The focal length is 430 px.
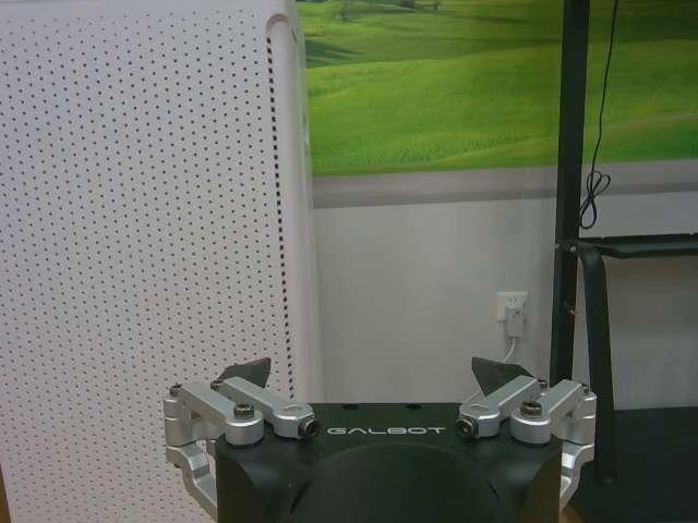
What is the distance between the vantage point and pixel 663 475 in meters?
0.946

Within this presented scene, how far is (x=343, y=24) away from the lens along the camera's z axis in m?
1.104

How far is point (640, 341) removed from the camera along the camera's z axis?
122.5 centimetres

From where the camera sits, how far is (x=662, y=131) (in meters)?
1.124

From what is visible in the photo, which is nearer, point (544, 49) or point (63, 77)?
point (63, 77)

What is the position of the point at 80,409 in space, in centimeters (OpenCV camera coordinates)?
(-45.7, 24.0, 72.7)

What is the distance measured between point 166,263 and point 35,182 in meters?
0.234

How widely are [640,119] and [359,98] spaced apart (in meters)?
0.742

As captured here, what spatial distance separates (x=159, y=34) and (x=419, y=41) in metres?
0.706

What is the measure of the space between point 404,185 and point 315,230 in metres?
0.271

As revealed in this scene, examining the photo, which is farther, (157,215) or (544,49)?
(544,49)

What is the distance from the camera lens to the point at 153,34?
24.62 inches

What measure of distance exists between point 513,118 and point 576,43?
0.712ft

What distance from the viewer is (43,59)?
633mm

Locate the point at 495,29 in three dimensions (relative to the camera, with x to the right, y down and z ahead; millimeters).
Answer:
(375, -612, 1095)

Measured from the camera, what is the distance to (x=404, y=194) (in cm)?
117.4

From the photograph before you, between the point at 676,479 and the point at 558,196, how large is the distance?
67.8cm

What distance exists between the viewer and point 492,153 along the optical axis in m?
1.148

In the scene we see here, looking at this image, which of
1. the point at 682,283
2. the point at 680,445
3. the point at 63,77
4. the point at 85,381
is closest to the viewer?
the point at 63,77

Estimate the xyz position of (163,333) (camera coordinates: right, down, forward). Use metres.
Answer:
(-0.304, 0.107, 0.702)

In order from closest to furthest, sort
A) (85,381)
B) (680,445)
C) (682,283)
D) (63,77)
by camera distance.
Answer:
(63,77)
(85,381)
(680,445)
(682,283)

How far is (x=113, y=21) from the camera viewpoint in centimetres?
62.3

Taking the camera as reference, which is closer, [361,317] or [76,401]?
[76,401]
